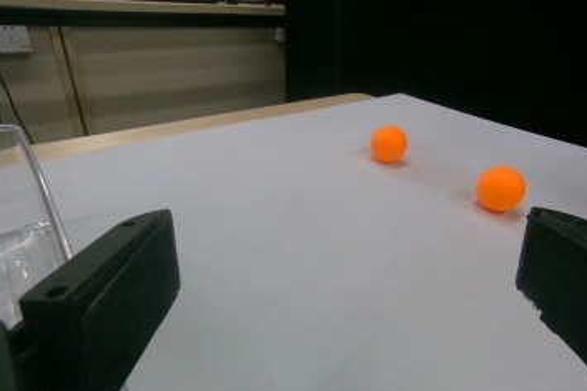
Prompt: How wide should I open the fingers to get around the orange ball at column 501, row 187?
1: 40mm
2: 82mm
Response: 1

